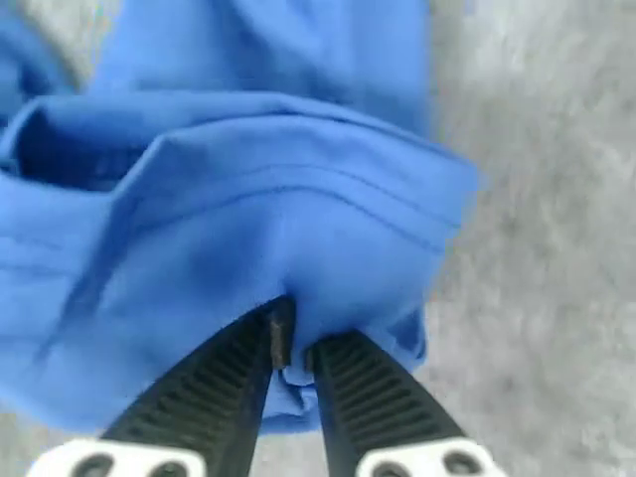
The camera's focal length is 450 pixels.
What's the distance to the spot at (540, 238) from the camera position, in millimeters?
About 164 millimeters.
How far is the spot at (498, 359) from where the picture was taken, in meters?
About 0.180 meters.
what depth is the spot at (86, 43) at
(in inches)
About 5.5 inches.
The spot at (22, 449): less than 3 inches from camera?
No.
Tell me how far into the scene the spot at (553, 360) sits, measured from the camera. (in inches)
About 7.1 inches.
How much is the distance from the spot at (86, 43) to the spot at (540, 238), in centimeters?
About 16.6 centimeters.
